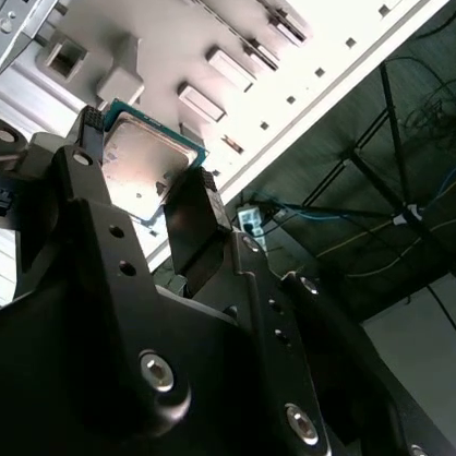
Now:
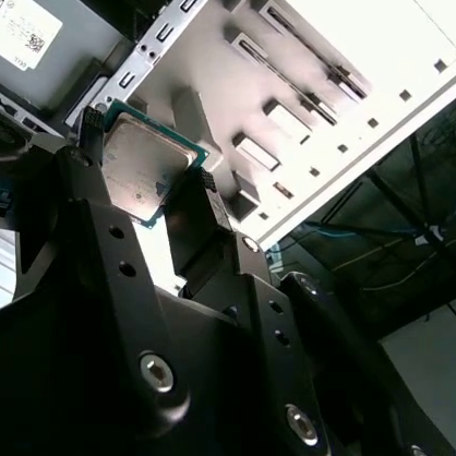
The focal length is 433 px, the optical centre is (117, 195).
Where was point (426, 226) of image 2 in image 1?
[404, 205]
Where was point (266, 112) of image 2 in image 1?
[208, 59]
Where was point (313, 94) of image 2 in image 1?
[255, 39]
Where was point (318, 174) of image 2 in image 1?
[267, 127]
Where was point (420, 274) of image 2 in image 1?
[405, 260]
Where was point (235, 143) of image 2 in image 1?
[178, 92]
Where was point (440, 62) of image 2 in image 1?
[383, 7]
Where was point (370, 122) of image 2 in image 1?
[317, 72]
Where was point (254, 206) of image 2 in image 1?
hidden
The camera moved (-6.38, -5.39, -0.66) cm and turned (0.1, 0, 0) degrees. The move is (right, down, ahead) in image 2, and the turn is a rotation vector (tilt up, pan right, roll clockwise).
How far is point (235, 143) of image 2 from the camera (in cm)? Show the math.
In image 1: (178, 92)
Lens distortion: small
With the camera's turn undone = (178, 92) rotated by (-0.1, 0, 0) degrees = (178, 93)
Shift in x = 178 - 235 = -57 px
Pixels from centre = 178 - 117 = 61 px
Depth = (focal length × move right - pixels from centre × move ahead) / shift = (433 × (-6.38) - 61 × (-0.66)) / (-57) = (-2762.54 - (-40.26)) / (-57) = -2722.28 / (-57) = 47.8 cm
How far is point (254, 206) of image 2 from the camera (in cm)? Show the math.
In image 1: hidden, so can't triangulate
Depth ≈ 48.2 cm
